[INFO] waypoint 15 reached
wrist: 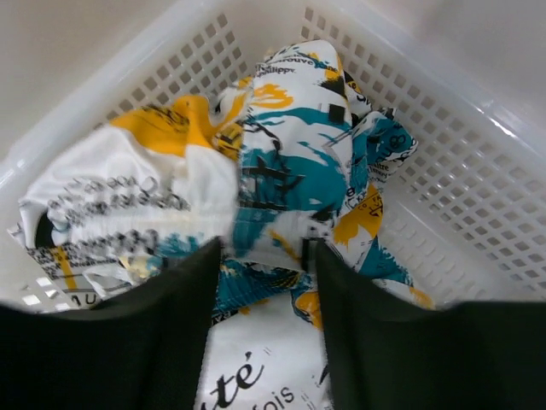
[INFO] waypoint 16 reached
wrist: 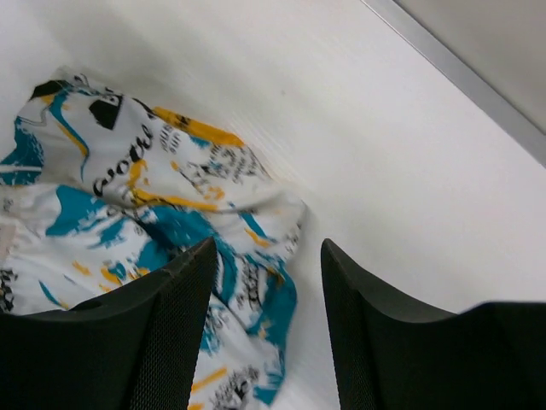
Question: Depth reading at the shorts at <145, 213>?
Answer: 221 mm

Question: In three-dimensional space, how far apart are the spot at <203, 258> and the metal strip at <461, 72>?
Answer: 266 mm

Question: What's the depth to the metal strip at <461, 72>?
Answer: 275 mm

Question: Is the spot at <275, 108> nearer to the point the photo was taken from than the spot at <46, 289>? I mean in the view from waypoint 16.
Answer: nope

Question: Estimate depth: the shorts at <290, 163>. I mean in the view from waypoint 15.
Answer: 143 mm

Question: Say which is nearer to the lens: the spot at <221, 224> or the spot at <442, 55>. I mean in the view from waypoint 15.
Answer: the spot at <221, 224>

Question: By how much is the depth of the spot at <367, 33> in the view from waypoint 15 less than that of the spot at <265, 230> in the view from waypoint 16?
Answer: 35 mm

